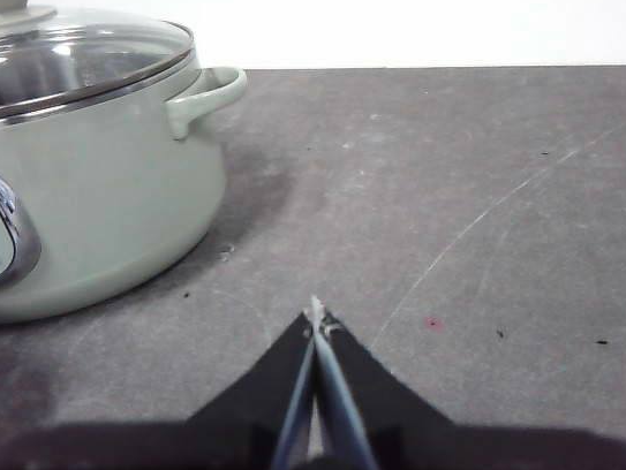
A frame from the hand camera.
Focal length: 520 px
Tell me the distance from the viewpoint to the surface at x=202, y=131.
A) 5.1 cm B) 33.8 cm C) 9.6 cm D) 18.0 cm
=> B) 33.8 cm
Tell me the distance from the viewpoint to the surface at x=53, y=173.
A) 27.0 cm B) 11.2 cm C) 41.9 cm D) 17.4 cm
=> A) 27.0 cm
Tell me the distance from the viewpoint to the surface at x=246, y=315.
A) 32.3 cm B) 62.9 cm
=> A) 32.3 cm
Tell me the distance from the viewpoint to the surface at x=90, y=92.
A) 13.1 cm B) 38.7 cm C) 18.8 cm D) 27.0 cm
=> D) 27.0 cm
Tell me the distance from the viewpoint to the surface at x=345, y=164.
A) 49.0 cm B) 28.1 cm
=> A) 49.0 cm
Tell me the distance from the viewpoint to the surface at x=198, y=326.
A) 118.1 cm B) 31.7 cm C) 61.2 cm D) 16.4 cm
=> B) 31.7 cm
